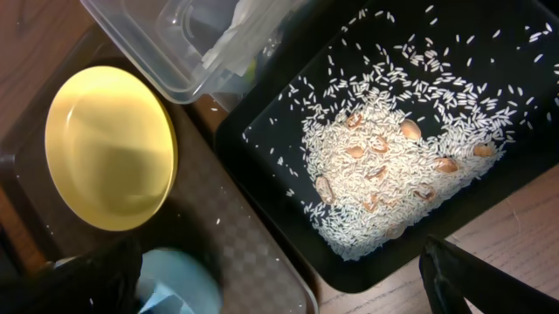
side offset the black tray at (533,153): Right: 19 cm.
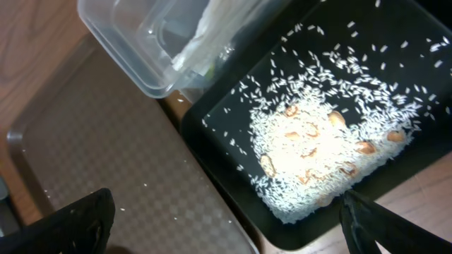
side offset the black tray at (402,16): Right: 17 cm.
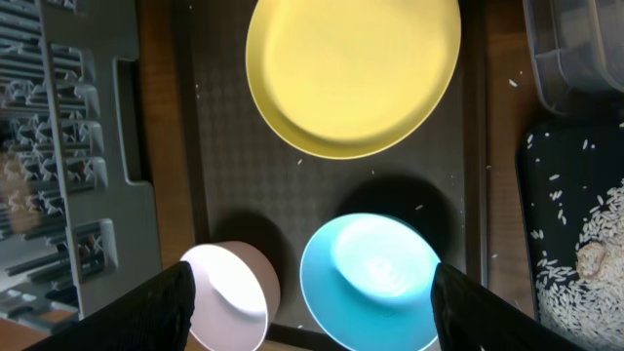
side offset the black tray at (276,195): Left: 4 cm.
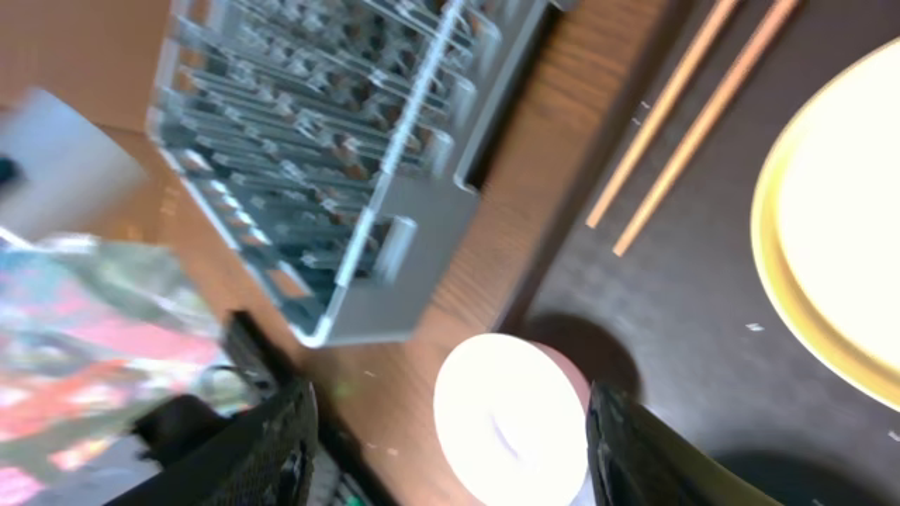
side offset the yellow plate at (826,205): Right: 20 cm.
